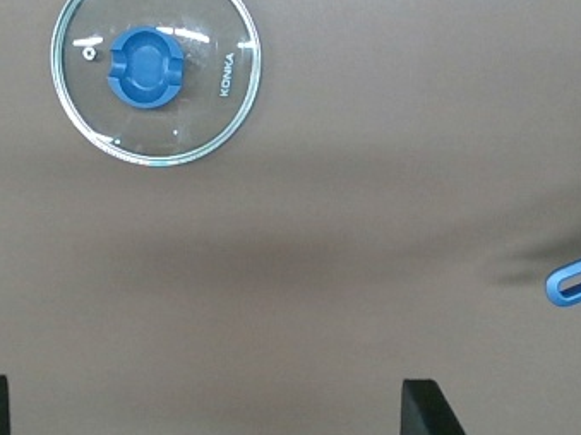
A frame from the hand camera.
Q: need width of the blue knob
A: about 53 millimetres
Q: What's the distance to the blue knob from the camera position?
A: about 502 millimetres
